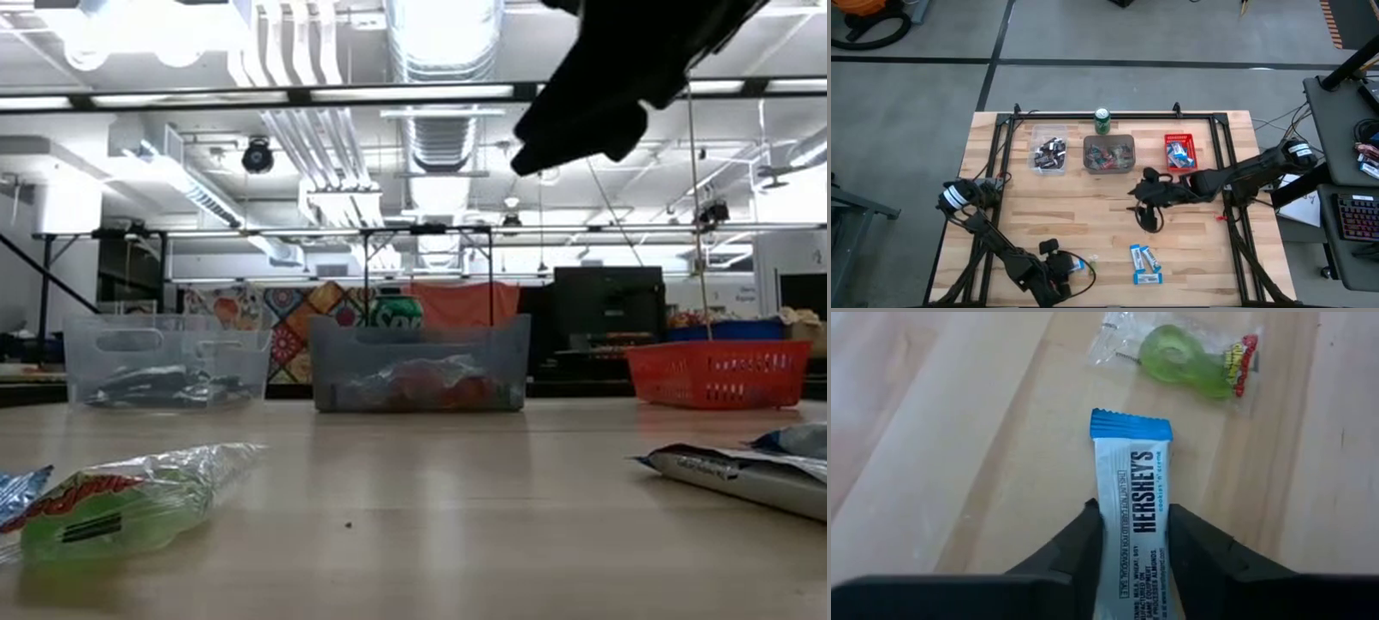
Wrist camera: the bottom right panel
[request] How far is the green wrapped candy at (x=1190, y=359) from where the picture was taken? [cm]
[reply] 11.1 cm.
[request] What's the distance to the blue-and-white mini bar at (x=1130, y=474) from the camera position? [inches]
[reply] 3.7 in.
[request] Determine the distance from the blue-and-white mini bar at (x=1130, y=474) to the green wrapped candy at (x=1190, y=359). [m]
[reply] 0.056 m.
